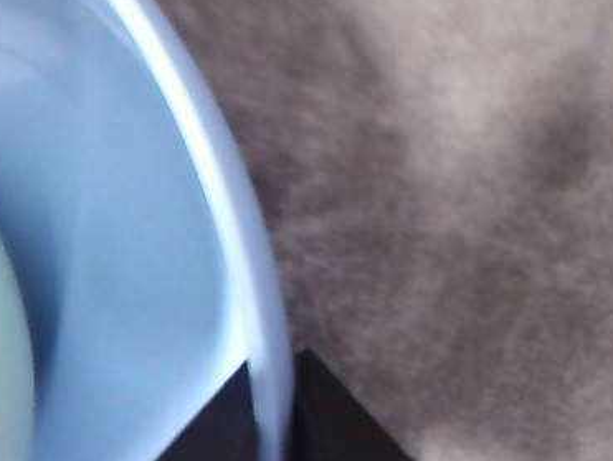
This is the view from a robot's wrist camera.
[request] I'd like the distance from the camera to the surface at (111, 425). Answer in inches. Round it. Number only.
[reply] 6
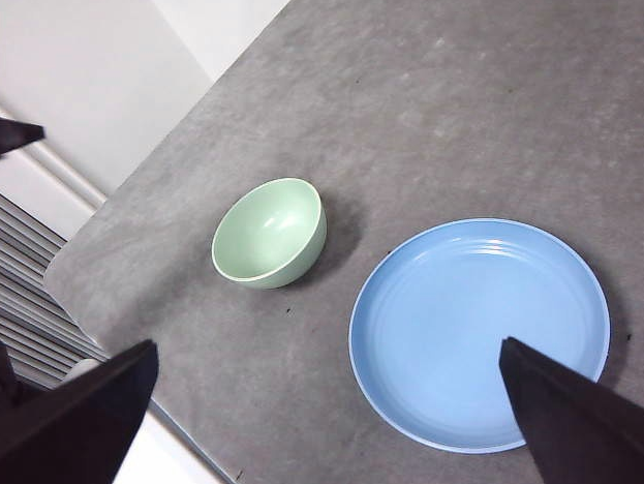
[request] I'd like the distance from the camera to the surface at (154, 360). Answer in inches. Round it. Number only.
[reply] 5
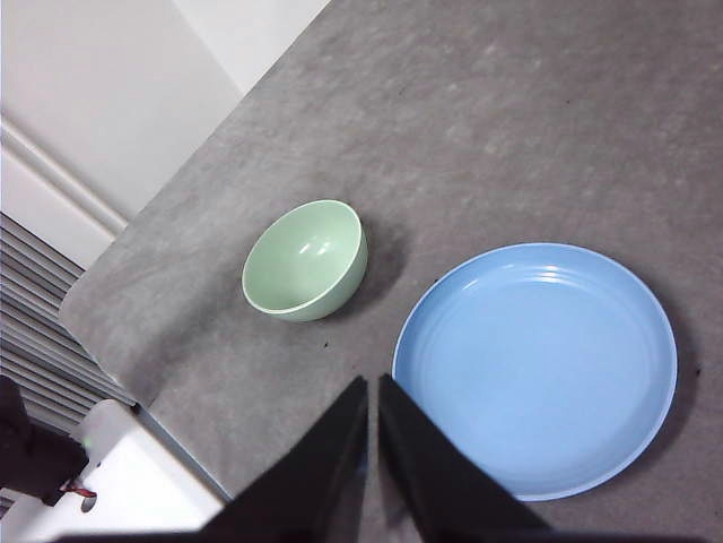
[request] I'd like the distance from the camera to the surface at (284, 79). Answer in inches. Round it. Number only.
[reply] 34
